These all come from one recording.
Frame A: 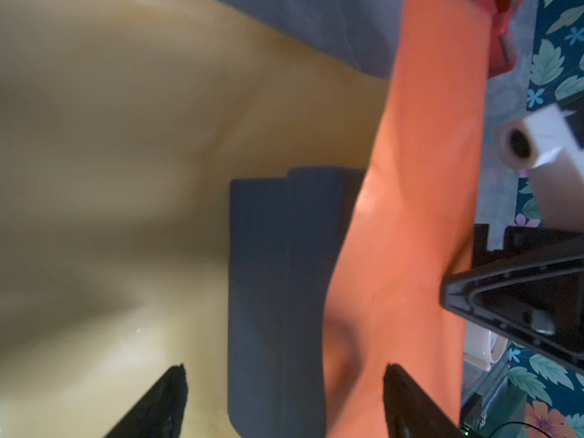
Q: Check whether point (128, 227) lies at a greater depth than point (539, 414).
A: no
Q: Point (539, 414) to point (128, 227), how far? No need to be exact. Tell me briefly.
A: I'd say 34 inches.
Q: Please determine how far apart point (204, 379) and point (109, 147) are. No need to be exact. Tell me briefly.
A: roughly 4 inches
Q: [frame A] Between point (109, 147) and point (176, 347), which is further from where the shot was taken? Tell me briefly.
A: Point (176, 347) sits farther back.
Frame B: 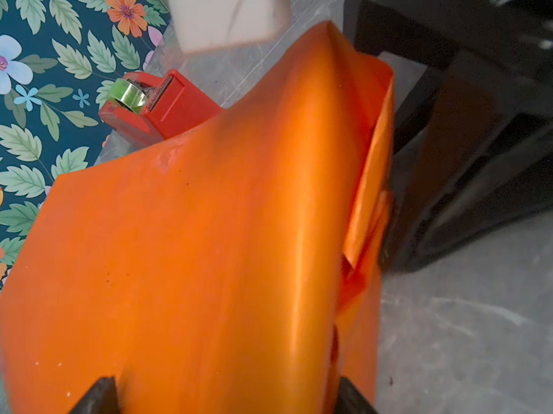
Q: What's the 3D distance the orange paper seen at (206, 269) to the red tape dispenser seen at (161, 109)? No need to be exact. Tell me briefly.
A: It comes to 8 inches.
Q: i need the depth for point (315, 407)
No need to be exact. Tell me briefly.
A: The camera is 3 inches from point (315, 407).
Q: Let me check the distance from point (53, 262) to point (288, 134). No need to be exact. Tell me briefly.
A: Best guess: 6 inches.
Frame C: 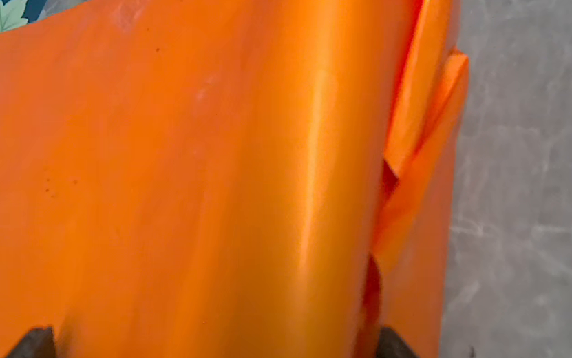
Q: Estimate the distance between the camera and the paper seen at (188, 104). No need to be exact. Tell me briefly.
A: 4 inches, roughly.
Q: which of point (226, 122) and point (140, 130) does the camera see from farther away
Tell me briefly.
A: point (140, 130)
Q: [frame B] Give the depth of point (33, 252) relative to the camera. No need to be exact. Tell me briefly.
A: The camera is 8 inches from point (33, 252).
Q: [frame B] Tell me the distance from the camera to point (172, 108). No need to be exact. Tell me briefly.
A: Maybe 10 inches.
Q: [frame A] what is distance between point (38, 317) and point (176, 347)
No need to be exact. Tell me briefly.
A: Close to 2 inches.
